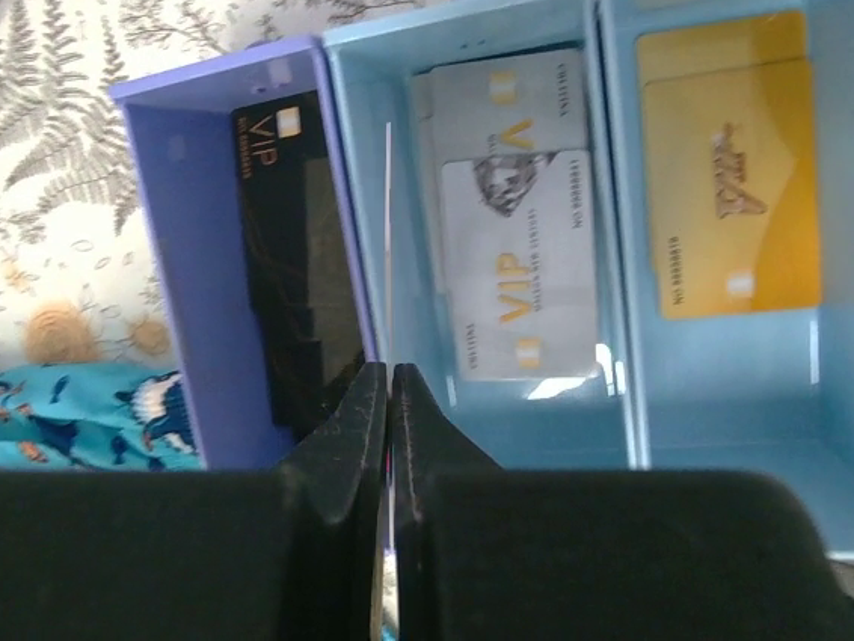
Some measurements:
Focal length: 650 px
Determine whether the card @ (515,196) or the blue cloth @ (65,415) is closer to the gripper's fingertip.
(A) the blue cloth
(B) the card
B
